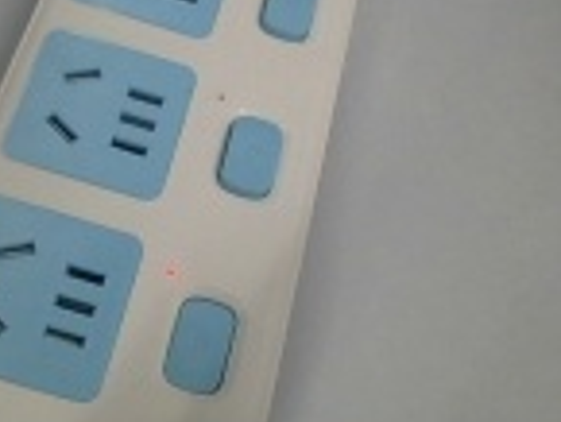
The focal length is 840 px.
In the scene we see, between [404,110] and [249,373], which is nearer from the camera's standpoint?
[249,373]

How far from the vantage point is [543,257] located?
0.22m

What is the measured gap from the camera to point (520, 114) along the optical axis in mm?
240

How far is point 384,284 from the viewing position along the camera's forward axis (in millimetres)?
209

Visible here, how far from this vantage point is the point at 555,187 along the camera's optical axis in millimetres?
233

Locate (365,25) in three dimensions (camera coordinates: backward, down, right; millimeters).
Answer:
(-240, -53, 24)

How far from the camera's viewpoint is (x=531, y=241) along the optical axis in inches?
8.84

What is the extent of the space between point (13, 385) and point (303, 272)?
0.08 metres

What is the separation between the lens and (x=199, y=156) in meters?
0.18

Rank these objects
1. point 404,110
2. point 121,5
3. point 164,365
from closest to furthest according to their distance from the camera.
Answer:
1. point 164,365
2. point 121,5
3. point 404,110

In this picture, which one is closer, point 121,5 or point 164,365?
point 164,365

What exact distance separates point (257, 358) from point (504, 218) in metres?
0.09

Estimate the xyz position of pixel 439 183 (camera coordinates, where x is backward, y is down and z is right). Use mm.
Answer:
(-225, -7, 41)

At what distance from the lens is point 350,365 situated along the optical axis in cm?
19.9

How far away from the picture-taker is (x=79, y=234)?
16.4 centimetres

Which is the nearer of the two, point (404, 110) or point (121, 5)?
point (121, 5)

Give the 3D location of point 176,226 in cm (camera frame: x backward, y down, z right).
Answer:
(-17.0, 0.3, -2.2)

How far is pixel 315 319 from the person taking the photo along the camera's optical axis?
0.20 meters

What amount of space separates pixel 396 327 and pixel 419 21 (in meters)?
0.09

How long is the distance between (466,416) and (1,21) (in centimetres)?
15.2

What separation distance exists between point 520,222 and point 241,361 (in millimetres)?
98

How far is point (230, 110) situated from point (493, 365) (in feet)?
0.29

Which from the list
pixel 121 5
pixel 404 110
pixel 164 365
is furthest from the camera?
pixel 404 110
